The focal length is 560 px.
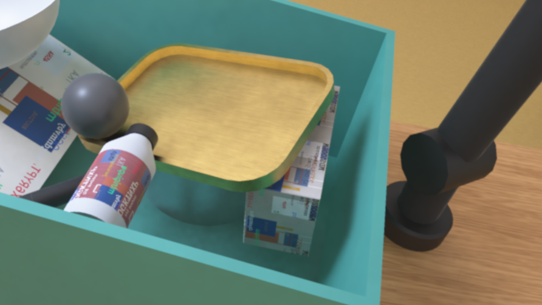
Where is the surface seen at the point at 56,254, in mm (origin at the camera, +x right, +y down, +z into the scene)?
(-163, 78, 429)

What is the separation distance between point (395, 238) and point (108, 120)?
39.3 cm

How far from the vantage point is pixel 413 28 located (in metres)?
2.500

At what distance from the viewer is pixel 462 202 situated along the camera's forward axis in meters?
0.824

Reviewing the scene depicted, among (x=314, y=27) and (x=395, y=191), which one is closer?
(x=314, y=27)

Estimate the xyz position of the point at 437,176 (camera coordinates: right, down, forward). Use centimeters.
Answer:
(19.1, 2.8, 64.8)

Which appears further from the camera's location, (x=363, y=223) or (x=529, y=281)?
(x=529, y=281)

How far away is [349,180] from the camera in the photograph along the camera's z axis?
64.3 cm

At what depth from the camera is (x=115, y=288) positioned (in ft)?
1.461

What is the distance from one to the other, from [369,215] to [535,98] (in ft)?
6.837

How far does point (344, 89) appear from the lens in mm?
750

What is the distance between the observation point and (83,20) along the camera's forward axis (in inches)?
29.77

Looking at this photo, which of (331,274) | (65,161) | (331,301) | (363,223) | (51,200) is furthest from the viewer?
(65,161)

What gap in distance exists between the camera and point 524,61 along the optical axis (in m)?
0.538

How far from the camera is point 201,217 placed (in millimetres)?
683

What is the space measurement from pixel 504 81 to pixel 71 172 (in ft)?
1.692

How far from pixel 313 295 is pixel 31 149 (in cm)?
40.6
